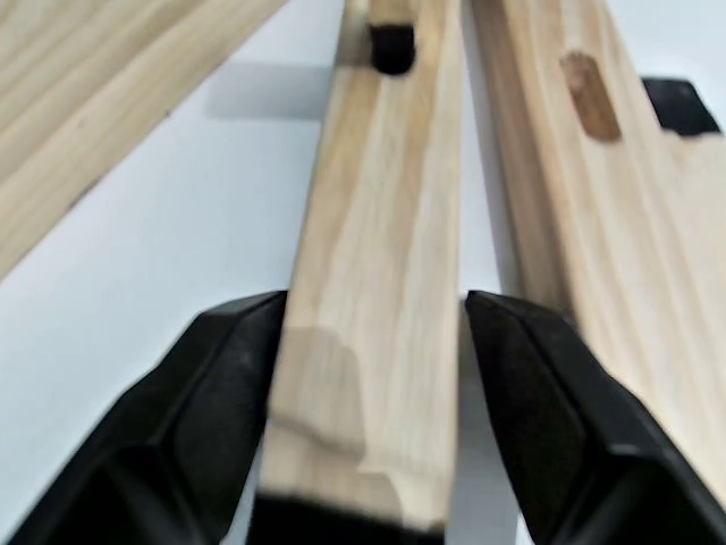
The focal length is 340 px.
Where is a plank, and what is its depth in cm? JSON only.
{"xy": [361, 432], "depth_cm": 6.6}
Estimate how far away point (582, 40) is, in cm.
11.1
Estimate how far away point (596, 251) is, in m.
0.085
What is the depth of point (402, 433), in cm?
6.6
